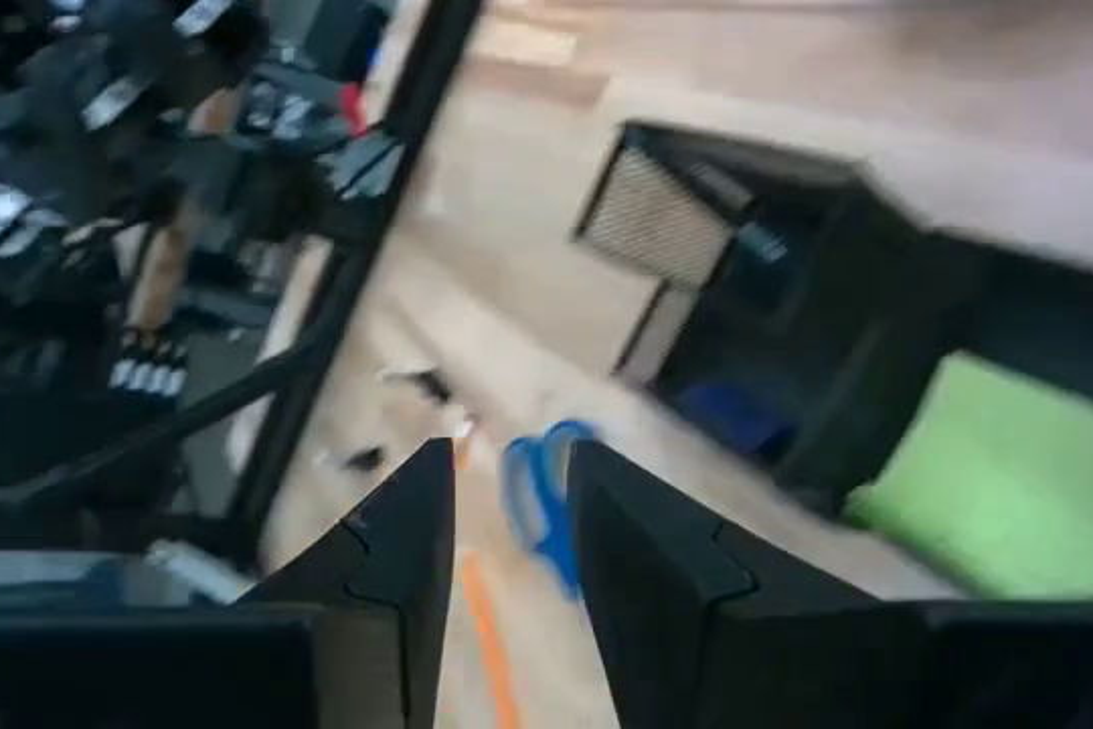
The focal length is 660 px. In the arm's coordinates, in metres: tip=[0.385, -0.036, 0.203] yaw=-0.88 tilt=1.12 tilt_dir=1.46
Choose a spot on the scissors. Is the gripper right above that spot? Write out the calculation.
Scissors: pixel (537, 497)
Spot straight below the gripper: (994, 534)
Offset right in the image ≈ -0.216 m
Offset up in the image ≈ 0.038 m
Image right, in the arm's axes = (cos(yaw), sin(yaw)) = (cos(-0.88), sin(-0.88)) = (0.637, -0.771)
Image up, in the arm's axes = (-sin(yaw), cos(yaw)) = (0.771, 0.637)
Move = offset right × image right + offset up × image up = -0.216 × (0.637, -0.771) + 0.038 × (0.771, 0.637) = (-0.108, 0.191) m
Goal = tip + move = (0.385, -0.036) + (-0.108, 0.191) = (0.277, 0.155) m
Length of the move = √((-0.108)² + 0.191²) = 0.219 m
Lined up (within 0.02 m)? 0.219 ≥ 0.02, so no
